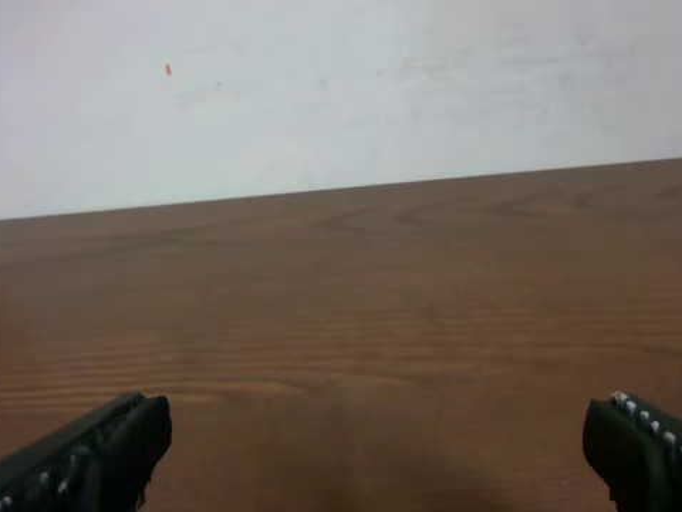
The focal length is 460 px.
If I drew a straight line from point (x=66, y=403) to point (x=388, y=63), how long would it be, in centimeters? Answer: approximately 45.8 centimeters
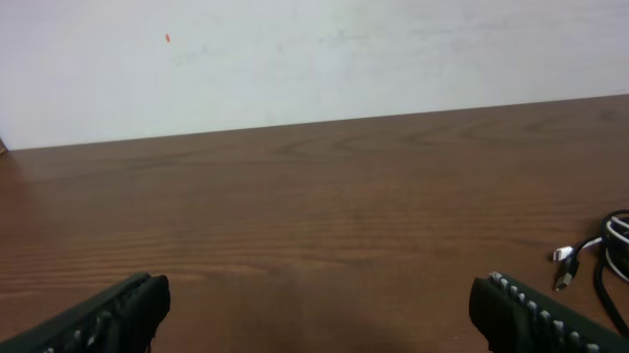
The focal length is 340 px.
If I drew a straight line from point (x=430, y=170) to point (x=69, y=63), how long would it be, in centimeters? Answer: approximately 59.2 centimeters
